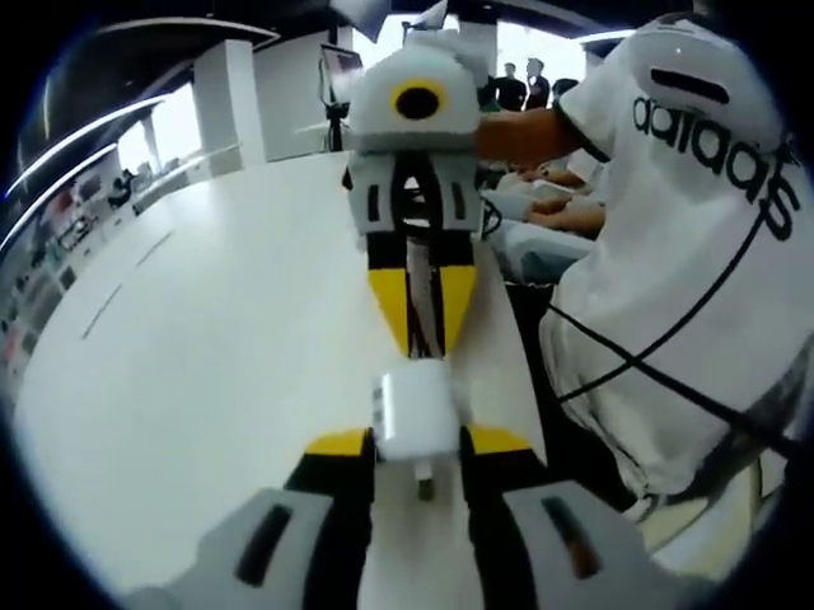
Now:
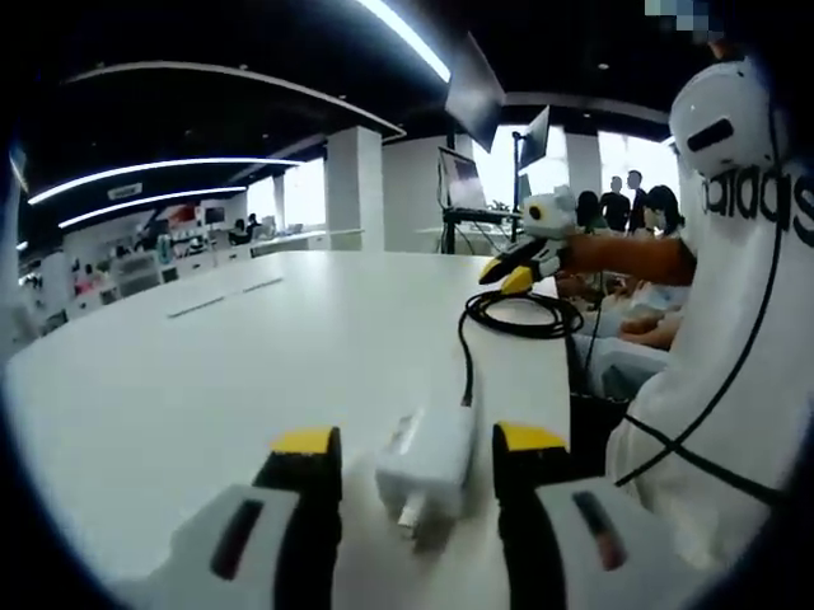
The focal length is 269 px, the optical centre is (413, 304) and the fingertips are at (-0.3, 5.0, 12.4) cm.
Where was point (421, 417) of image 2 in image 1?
[391, 387]
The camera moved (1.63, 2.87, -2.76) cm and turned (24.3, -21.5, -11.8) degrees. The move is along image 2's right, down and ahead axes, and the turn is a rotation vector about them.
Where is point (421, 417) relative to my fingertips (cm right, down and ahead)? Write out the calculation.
In image 1: (391, 387)
Lens distortion: small
Corrected for the turn = (391, 387) rotated by (-24.3, 21.5, 11.8) degrees = (467, 551)
Shift in y = 551 − 417 = 134 px
Pixels from centre = 551 − 304 = 247 px
Depth = (focal length × move down − pixels from centre × move ahead) ÷ shift = (269 × 2.87 − 247 × (-2.76)) ÷ 134 = (772.03 − (-681.72)) ÷ 134 = 1453.75 ÷ 134 = 10.8 cm
Right of the camera ≈ 0.4 cm
Down from the camera ≈ 4.8 cm
Offset = (right, down, depth) − fingertips = (0.4, 4.8, 10.8) − (-0.3, 5.0, 12.4) = (0.7, -0.2, -1.6) cm
Between the fingers? yes
